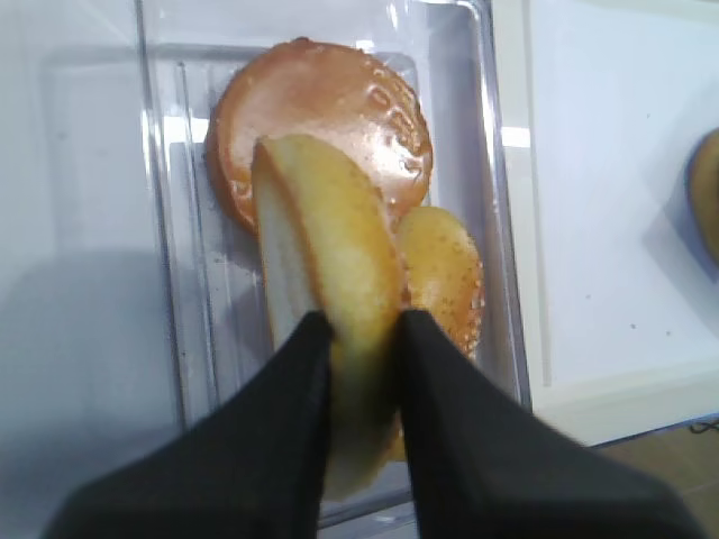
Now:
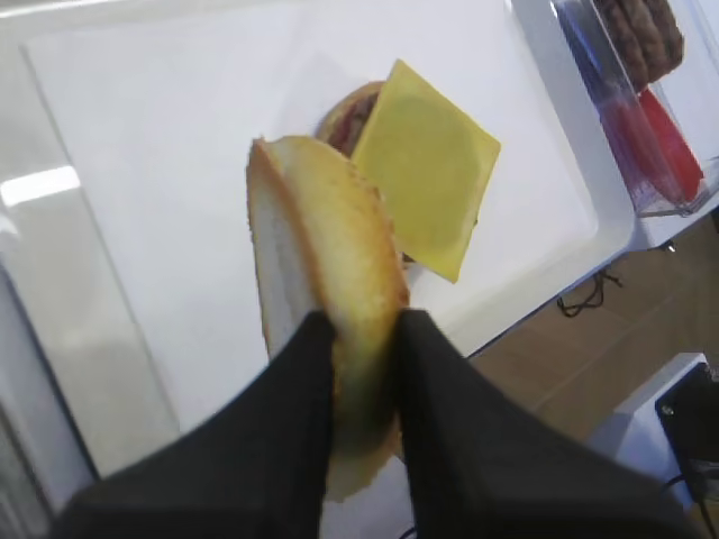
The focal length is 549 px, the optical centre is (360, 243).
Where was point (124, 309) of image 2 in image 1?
[532, 237]
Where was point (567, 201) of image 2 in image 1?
out of view
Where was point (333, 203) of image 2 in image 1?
moved
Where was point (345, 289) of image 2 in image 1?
moved
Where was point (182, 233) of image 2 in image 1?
[584, 193]
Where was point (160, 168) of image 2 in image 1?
[583, 136]
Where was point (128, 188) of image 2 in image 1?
[560, 143]
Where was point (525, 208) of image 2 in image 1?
out of view
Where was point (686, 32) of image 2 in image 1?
out of view
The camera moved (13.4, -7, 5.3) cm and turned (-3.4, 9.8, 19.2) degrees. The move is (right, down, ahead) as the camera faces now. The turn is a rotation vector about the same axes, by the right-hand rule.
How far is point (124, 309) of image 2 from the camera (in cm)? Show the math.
Match in image 1: (532, 237)
Lens distortion: small
With the camera's turn undone = (532, 237) rotated by (3.4, -9.8, -19.2) degrees = (419, 166)
Disparity in x = 419 - 124 = 295 px
Pixels from centre = 419 - 360 = 59 px
Depth = (focal length * move right - pixels from centre * move ahead) / disparity = (549 * 13.4 - 59 * 5.3) / 295 = (7356.6 - 312.7) / 295 = 7043.9 / 295 = 23.9 cm
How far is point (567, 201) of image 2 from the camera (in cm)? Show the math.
Match in image 1: out of view, so can't triangulate
Depth ≈ 39.3 cm
